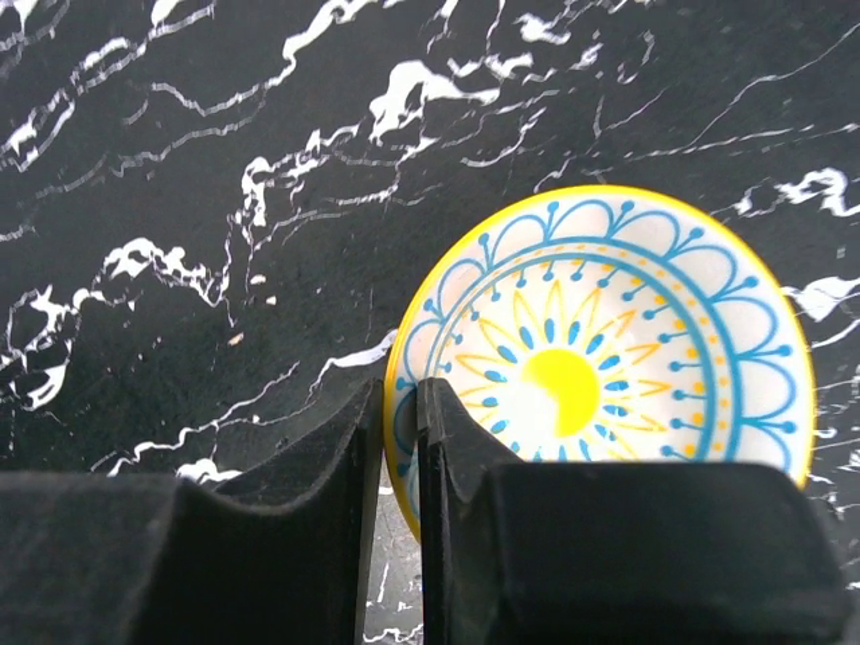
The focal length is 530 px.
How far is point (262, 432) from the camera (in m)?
0.233
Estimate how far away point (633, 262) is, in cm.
16.8
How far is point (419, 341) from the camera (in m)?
0.155
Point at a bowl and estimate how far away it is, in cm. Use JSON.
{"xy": [601, 323], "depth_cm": 17.8}
